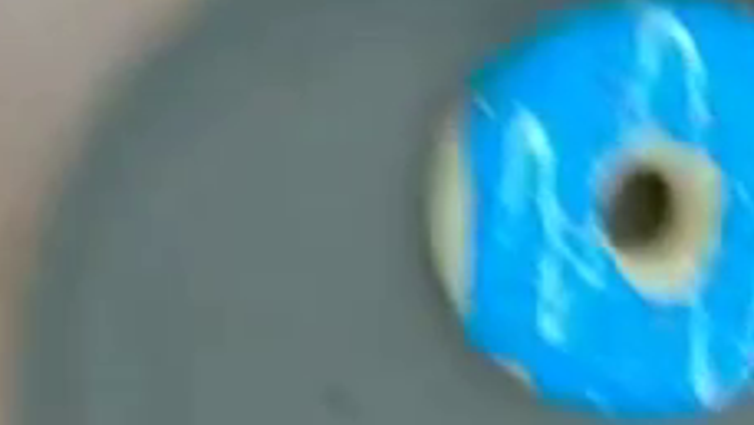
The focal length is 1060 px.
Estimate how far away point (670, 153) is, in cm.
21.7
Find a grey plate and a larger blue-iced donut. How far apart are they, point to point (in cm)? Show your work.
Grey plate: pixel (245, 357), depth ~ 23.4 cm
Larger blue-iced donut: pixel (646, 235), depth ~ 22.3 cm
Offset across the image ~ 8.9 cm
Depth offset = 23.4 - 22.3 = 1.1 cm
Distance = sqrt(offset across the image**2 + depth offset**2) = sqrt(8.9**2 + 1.1**2) = 9.0 cm
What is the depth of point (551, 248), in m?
0.219
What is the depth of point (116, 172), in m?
0.224
